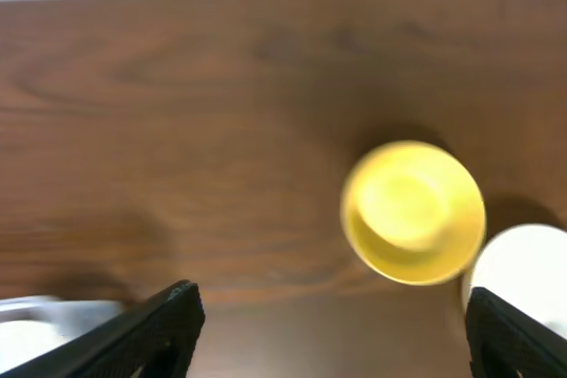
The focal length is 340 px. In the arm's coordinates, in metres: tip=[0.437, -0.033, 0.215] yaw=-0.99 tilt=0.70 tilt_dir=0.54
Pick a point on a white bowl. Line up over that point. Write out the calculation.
White bowl: pixel (542, 286)
Going straight down, the gripper lands at: (321, 290)
Offset right in the picture ≈ 0.206 m
Offset up in the picture ≈ 0.005 m
Picture right, in the arm's axes = (cos(yaw), sin(yaw)) = (cos(-0.99), sin(-0.99)) = (0.549, -0.836)
Picture up, in the arm's axes = (-sin(yaw), cos(yaw)) = (0.836, 0.549)
Move = offset right × picture right + offset up × picture up = 0.206 × (0.549, -0.836) + 0.005 × (0.836, 0.549) = (0.117, -0.169) m
New position = tip + move = (0.437, -0.033) + (0.117, -0.169) = (0.554, -0.202) m
Distance to move = √(0.117² + (-0.169)²) = 0.206 m
Lined up before the move (within 0.02 m)? 0.206 ≥ 0.02, so no
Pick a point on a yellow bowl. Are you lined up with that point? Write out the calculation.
Yellow bowl: pixel (413, 213)
Going straight down, the gripper lands at: (321, 290)
Offset right in the picture ≈ 0.087 m
Offset up in the picture ≈ 0.072 m
Picture right, in the arm's axes = (cos(yaw), sin(yaw)) = (cos(-0.99), sin(-0.99)) = (0.549, -0.836)
Picture up, in the arm's axes = (-sin(yaw), cos(yaw)) = (0.836, 0.549)
Move = offset right × picture right + offset up × picture up = 0.087 × (0.549, -0.836) + 0.072 × (0.836, 0.549) = (0.108, -0.033) m
New position = tip + move = (0.437, -0.033) + (0.108, -0.033) = (0.545, -0.066) m
Distance to move = √(0.108² + (-0.033)²) = 0.113 m
Lined up (within 0.02 m)? 0.113 ≥ 0.02, so no
